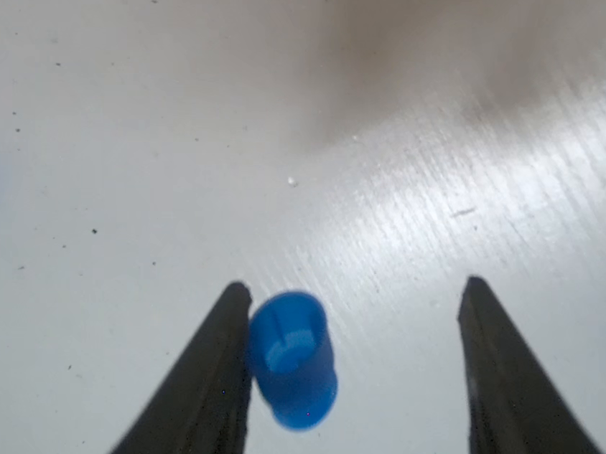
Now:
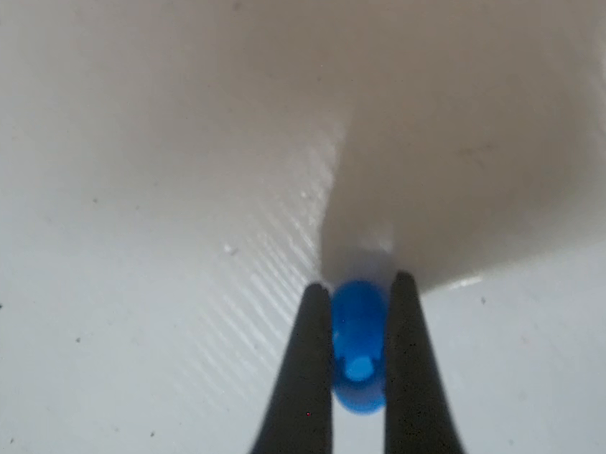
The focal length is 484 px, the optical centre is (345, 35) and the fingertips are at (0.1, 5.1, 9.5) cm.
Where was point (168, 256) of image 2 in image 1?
[244, 186]
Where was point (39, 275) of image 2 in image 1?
[136, 202]
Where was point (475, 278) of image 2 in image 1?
[468, 214]
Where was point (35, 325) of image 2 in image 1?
[123, 247]
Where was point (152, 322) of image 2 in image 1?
[221, 244]
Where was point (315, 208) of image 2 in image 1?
[362, 148]
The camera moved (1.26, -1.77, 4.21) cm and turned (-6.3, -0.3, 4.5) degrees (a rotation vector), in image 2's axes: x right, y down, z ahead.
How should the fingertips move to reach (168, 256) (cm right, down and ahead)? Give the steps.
In image 1: (244, 186)
Lens distortion: small
With the camera's turn undone = (244, 186) rotated by (6.3, 0.3, -4.5) degrees = (259, 136)
Parallax in y = 136 - 256 = -120 px
Pixels from centre = 136 - 35 = 101 px
Depth = (focal length · move down - pixels from centre · move ahead) / parallax = (484 · (-1.77) - 101 · 4.21) / (-120) = (-856.68 - 425.21) / (-120) = -1281.89 / (-120) = 10.7 cm
Right of the camera ≈ -3.9 cm
Down from the camera ≈ 4.6 cm
Offset = (right, down, depth) - fingertips = (-3.9, 4.6, 10.7) - (0.1, 5.1, 9.5) = (-4.0, -0.5, 1.2) cm
Between the fingers? maybe
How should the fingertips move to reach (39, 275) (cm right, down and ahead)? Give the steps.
In image 1: (136, 202)
Lens distortion: small
With the camera's turn undone = (136, 202) rotated by (6.3, 0.3, -4.5) degrees = (157, 159)
Parallax in x = 157 - 39 = 118 px
Pixels from centre = 157 - 345 = -188 px
Depth = (focal length · move right - pixels from centre · move ahead) / parallax = (484 · 1.26 - (-188) · 4.21) / 118 = (609.84 - (-791.48)) / 118 = 1401.32 / 118 = 11.9 cm
Right of the camera ≈ -7.6 cm
Down from the camera ≈ 5.5 cm
Offset = (right, down, depth) - fingertips = (-7.6, 5.5, 11.9) - (0.1, 5.1, 9.5) = (-7.7, 0.4, 2.4) cm
Between the fingers? no
